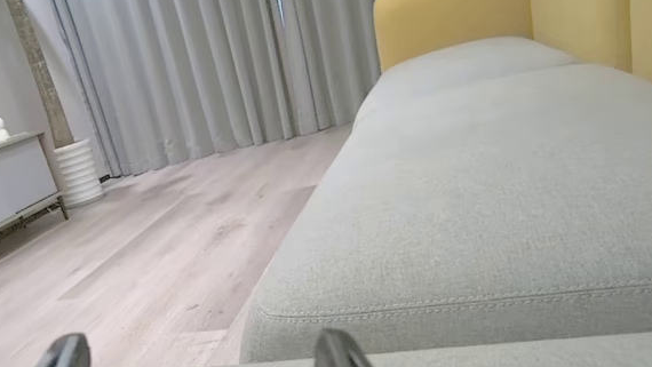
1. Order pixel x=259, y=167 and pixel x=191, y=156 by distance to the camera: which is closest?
Pixel x=259, y=167
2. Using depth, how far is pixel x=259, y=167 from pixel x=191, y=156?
About 0.99 meters
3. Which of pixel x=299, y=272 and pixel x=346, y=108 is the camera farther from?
Pixel x=346, y=108
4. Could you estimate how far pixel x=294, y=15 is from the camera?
About 3.54 meters
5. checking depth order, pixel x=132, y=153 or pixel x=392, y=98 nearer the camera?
Pixel x=392, y=98
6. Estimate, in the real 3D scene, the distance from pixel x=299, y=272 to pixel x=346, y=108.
About 3.08 meters
